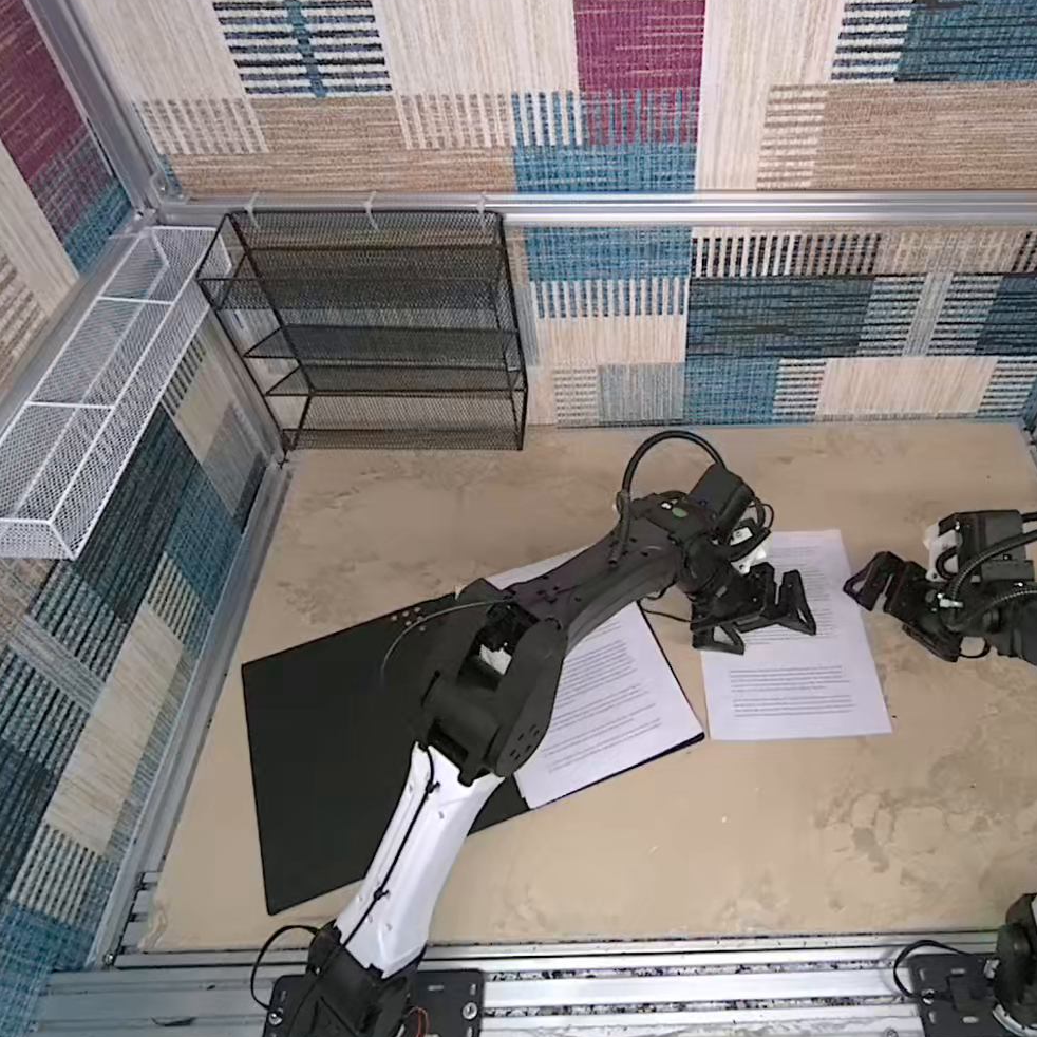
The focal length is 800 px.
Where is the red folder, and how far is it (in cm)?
(324, 706), 73.1 cm
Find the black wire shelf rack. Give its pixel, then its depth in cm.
(359, 330), 112.3 cm
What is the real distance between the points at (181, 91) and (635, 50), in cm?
49.2
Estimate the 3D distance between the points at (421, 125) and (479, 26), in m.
0.130
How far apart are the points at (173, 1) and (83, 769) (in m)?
0.795
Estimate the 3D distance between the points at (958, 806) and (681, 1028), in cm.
37.1
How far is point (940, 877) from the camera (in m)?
0.827
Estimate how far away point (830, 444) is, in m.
1.218
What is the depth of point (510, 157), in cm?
93.3
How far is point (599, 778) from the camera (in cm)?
89.3
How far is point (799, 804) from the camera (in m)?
0.878
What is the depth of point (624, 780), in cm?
88.8
